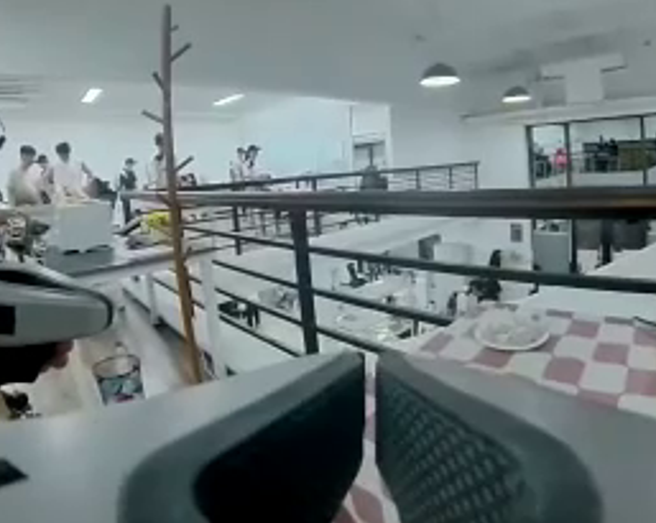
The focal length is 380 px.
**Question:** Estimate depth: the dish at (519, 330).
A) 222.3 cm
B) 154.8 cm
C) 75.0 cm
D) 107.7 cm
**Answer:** C)

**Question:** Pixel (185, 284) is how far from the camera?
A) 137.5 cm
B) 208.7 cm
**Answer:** A)

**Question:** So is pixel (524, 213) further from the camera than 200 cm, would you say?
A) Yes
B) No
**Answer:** B)

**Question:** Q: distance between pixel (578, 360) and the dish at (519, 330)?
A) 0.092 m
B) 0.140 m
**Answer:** B)

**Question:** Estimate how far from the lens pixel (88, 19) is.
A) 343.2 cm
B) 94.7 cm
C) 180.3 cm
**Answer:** A)

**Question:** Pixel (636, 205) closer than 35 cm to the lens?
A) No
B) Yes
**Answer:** A)

